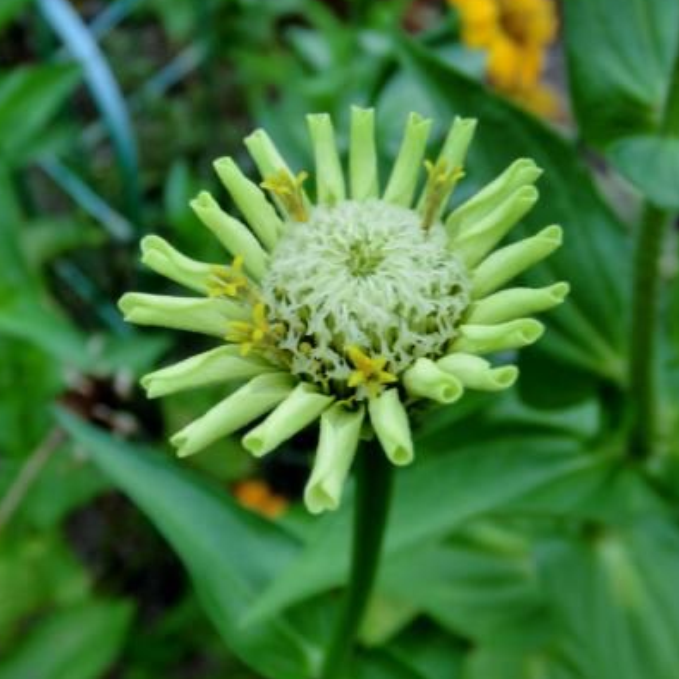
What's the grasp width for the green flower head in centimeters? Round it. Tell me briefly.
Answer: Edge to edge, the green flower head spans 5 cm.
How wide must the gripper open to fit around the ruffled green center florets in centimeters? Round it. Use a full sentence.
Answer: A grasp on the ruffled green center florets requires a jaw opening of about 2 cm.
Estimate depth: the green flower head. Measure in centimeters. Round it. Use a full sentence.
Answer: The green flower head lies at roughly 19 cm from the camera.
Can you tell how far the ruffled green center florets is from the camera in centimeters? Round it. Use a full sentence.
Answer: Along the camera's viewing axis, the ruffled green center florets are 19 cm out.
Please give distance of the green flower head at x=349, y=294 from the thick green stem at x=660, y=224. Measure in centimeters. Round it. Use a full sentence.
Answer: The Euclidean distance from the green flower head at x=349, y=294 to the thick green stem at x=660, y=224 measures 6 cm.
